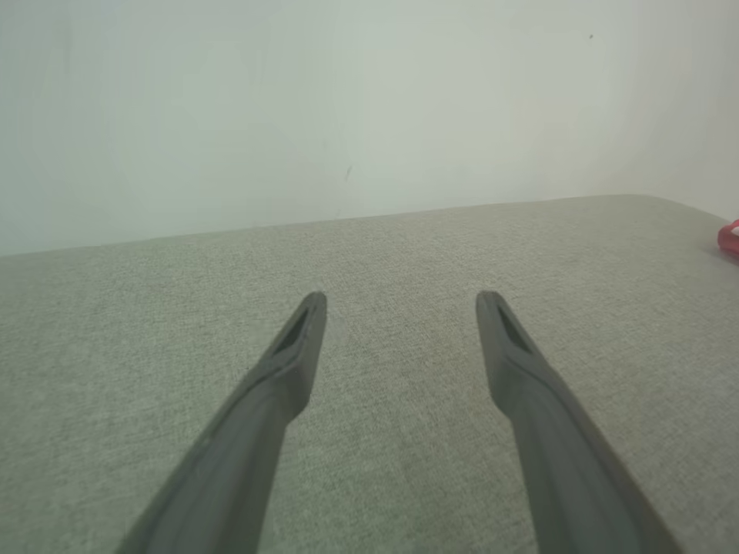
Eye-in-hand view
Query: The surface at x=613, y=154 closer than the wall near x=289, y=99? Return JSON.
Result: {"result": false}
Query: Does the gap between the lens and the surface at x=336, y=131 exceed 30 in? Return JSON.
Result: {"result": false}
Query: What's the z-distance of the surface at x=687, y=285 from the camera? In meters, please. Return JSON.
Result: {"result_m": 0.256}
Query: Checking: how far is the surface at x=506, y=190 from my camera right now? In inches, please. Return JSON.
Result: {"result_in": 25.1}
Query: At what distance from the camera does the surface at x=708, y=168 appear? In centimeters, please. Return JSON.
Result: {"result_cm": 82.5}
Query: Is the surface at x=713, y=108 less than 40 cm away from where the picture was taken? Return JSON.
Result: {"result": false}
